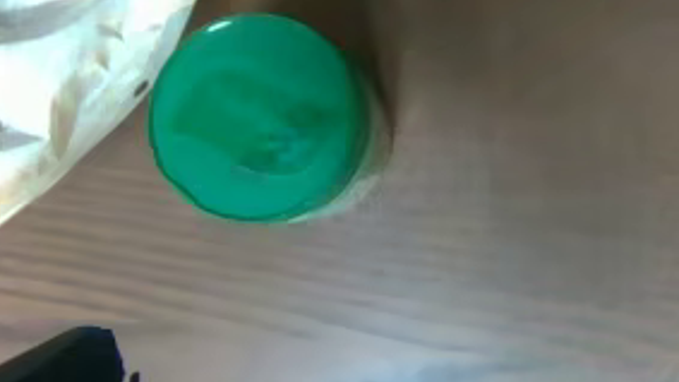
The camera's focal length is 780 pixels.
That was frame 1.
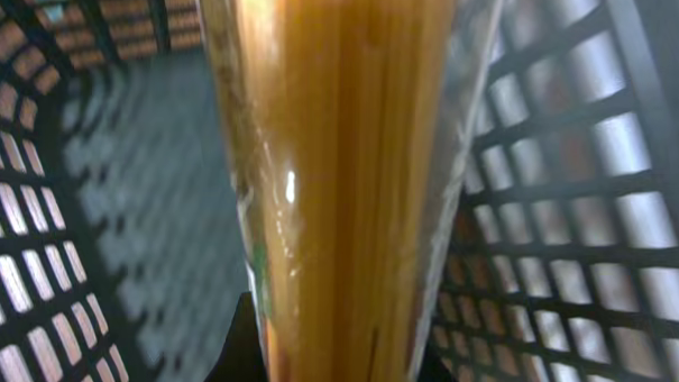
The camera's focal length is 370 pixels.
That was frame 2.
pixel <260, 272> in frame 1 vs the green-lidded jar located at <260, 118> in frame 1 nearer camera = green-lidded jar located at <260, 118> in frame 1
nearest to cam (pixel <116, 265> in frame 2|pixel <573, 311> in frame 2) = pixel <573, 311> in frame 2
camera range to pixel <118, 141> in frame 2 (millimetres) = 251
